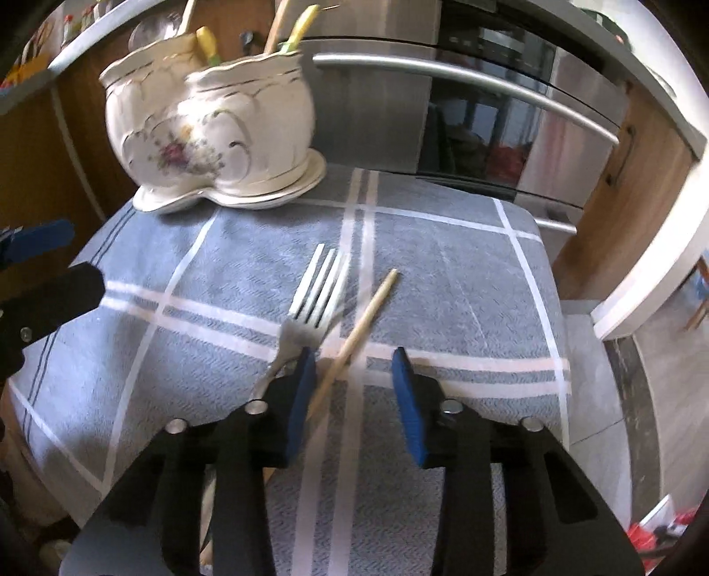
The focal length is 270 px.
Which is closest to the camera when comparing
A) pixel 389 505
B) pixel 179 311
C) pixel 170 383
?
pixel 389 505

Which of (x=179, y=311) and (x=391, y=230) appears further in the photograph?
(x=391, y=230)

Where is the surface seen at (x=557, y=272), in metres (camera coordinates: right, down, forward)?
(0.535, -0.047, 0.559)

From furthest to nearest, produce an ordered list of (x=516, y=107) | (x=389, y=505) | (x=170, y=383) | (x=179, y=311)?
(x=516, y=107)
(x=179, y=311)
(x=170, y=383)
(x=389, y=505)

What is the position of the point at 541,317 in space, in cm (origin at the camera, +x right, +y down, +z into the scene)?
(12.2, 1.7, 14.4)

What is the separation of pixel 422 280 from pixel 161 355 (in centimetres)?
16.1

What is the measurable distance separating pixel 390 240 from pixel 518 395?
0.127 meters

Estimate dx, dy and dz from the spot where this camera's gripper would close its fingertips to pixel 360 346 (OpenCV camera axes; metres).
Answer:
(0.003, -0.009, 0.005)

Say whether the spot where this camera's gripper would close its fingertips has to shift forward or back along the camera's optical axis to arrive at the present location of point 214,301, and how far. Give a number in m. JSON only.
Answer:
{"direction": "forward", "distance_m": 0.019}

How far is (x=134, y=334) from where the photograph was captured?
0.131m

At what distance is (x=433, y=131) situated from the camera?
336 millimetres

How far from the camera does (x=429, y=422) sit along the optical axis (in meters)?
0.074

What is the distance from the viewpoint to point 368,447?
0.104m

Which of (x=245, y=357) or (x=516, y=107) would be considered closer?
(x=245, y=357)

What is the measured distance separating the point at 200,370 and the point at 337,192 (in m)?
0.168

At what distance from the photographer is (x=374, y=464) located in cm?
9.9

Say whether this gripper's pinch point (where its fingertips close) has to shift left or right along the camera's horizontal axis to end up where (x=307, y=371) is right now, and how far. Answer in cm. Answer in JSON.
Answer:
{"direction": "left", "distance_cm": 1.8}

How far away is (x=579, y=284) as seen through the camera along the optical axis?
0.595 metres

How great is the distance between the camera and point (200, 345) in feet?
0.430

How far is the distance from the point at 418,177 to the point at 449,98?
0.141m

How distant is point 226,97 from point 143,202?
0.134 m

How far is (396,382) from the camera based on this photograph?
0.365ft

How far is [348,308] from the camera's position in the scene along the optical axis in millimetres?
149

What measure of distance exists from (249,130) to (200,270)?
9.5 centimetres

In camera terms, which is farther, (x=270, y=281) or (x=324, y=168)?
(x=324, y=168)

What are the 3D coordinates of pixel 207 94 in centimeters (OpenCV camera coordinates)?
(-8.5, -11.7, 11.4)

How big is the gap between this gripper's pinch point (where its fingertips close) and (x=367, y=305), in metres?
0.036
